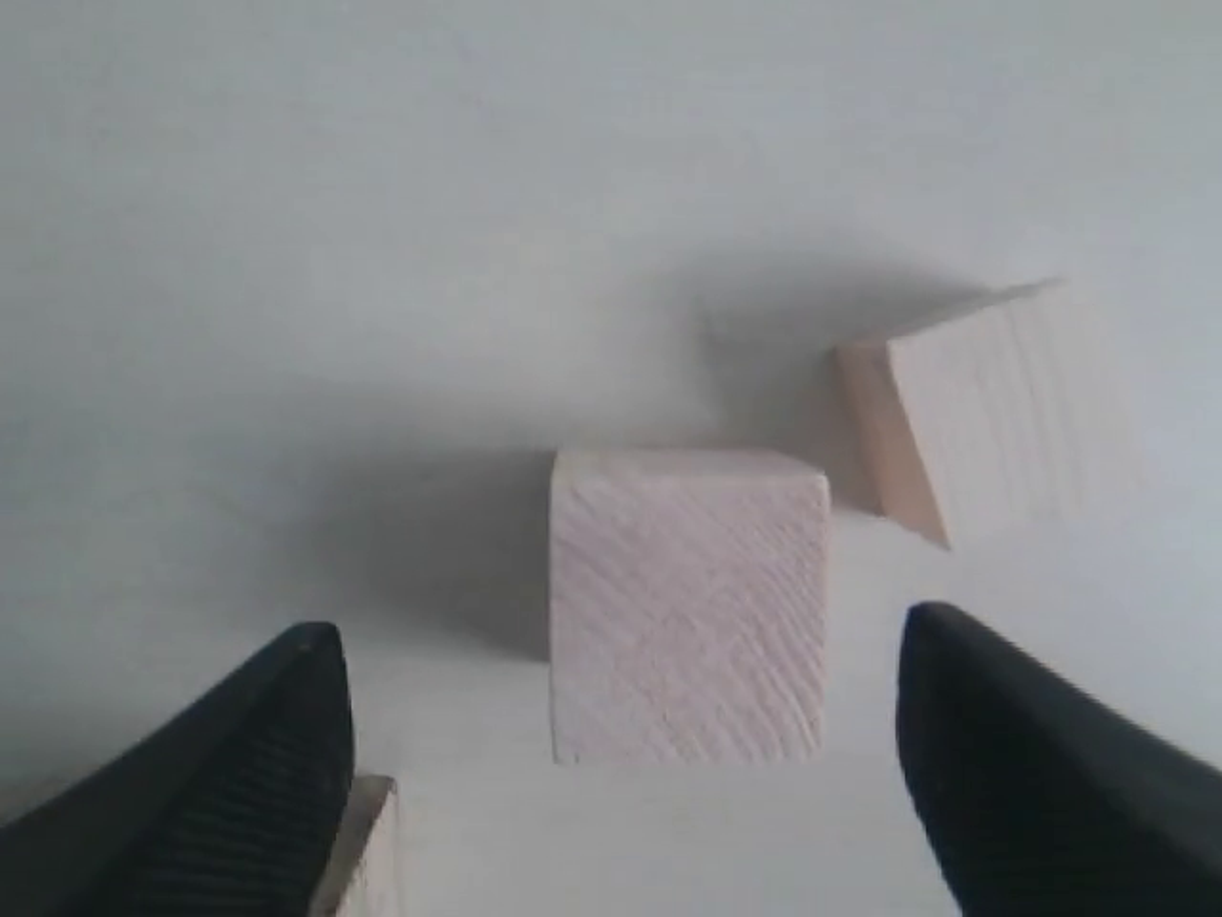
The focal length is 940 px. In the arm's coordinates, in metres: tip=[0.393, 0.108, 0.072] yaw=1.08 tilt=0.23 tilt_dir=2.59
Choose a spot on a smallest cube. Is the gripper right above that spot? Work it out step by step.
Smallest cube: at (690, 553)
Going straight down, the gripper lands at: (609, 587)
Offset right in the image ≈ 0.014 m
Offset up in the image ≈ 0.006 m
Image right, in the arm's axes = (cos(yaw), sin(yaw)) = (cos(1.08), sin(1.08)) = (0.471, 0.882)
Image up, in the arm's axes = (-sin(yaw), cos(yaw)) = (-0.882, 0.471)
Move = offset right × image right + offset up × image up = 0.014 × (0.471, 0.882) + 0.006 × (-0.882, 0.471) = (0.001, 0.015) m
New position = tip + move = (0.393, 0.108) + (0.001, 0.015) = (0.394, 0.123) m
Length of the move = √(0.001² + 0.015²) = 0.015 m
Lined up (within 0.02 m)? 0.015 < 0.02, so yes
